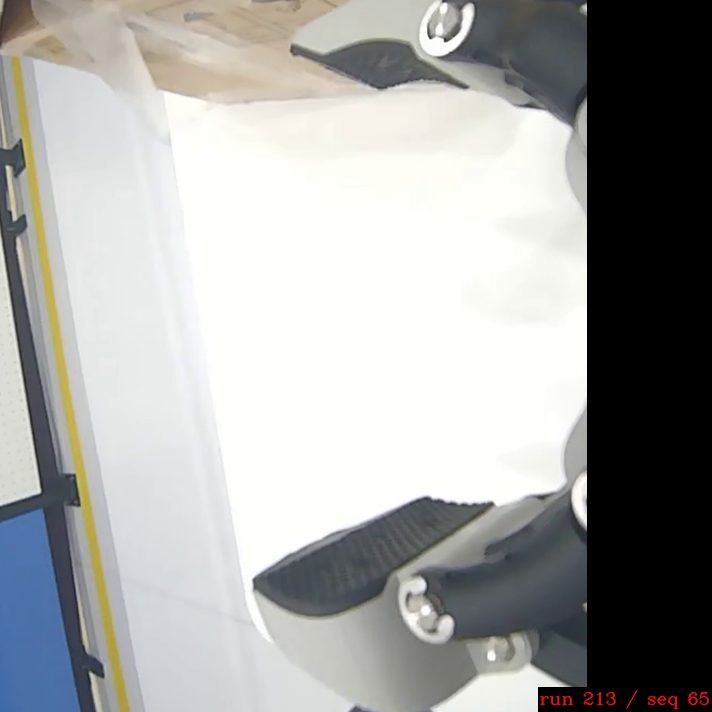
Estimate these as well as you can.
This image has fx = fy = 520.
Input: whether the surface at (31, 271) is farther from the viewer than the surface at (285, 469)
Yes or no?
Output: Yes.
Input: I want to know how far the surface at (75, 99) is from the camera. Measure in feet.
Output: About 6.0 ft.
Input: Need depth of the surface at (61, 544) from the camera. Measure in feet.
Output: Its depth is about 7.1 ft.
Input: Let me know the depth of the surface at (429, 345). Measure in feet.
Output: Estimated at 1.0 ft.
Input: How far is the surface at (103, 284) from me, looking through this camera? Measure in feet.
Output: I'd estimate 6.0 ft.
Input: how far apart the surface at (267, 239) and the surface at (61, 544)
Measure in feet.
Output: It comes to 7.3 ft.
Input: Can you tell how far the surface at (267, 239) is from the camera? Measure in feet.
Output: Estimated at 1.2 ft.
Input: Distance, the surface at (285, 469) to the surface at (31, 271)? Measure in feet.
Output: Best guess: 7.4 ft.
